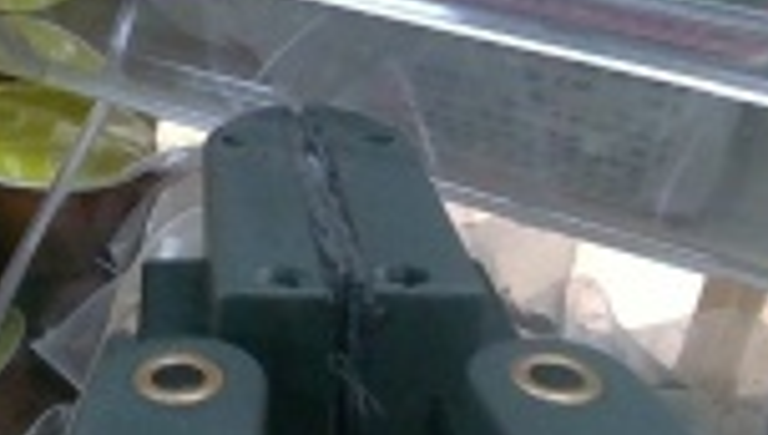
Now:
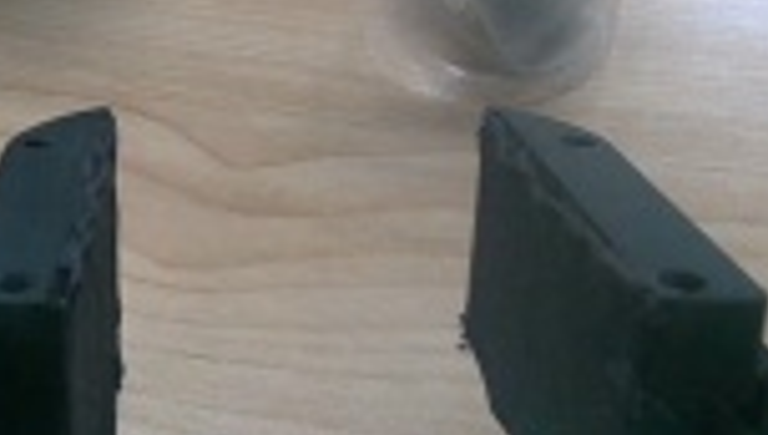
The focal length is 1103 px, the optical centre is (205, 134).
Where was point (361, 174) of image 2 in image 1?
out of view
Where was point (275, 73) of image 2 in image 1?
out of view
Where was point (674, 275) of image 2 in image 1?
on the gripper
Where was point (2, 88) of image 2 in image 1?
out of view
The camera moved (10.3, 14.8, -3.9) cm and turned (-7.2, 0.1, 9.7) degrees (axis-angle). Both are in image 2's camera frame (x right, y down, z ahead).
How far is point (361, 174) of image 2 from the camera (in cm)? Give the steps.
Same point in image 1: out of view, so can't triangulate
Depth by eye ~ 19.7 cm
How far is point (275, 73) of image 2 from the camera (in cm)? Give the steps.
Same point in image 1: out of view, so can't triangulate
Depth by eye ~ 22.0 cm
